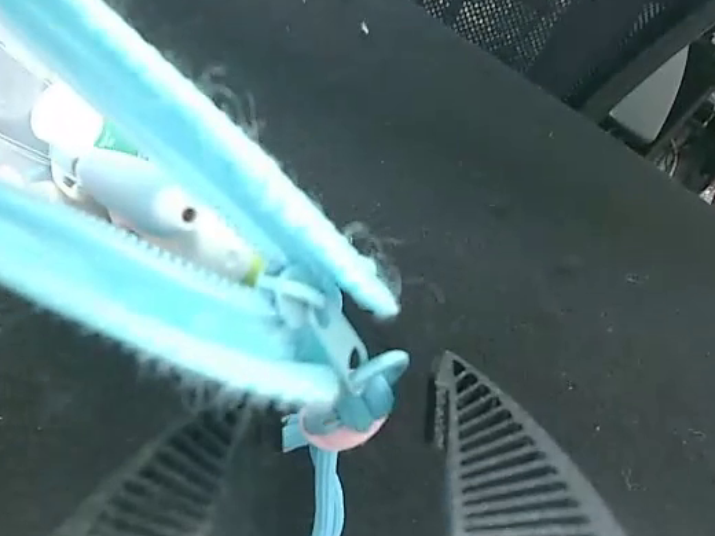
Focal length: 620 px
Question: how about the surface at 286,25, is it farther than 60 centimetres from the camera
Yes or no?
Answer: No.

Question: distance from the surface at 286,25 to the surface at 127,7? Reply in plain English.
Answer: It comes to 8.9 centimetres.

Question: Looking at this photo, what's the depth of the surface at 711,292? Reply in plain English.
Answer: The depth is 35.3 centimetres.

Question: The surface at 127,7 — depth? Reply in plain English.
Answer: About 33.4 centimetres from the camera.

